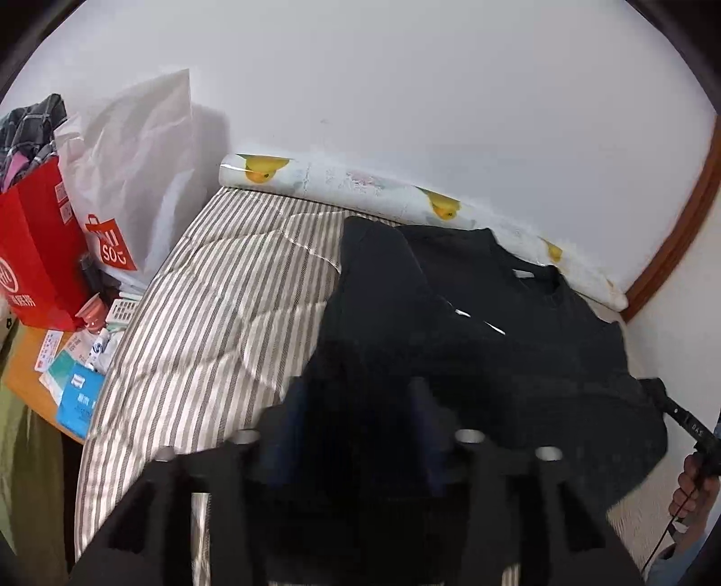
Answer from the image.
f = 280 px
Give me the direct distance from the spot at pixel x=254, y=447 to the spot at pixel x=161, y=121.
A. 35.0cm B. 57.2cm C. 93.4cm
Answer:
A
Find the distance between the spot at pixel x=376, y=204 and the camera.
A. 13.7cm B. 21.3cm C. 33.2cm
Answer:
C
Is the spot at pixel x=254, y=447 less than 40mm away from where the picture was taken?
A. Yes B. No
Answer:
B
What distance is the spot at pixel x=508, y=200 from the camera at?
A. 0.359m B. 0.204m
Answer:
A
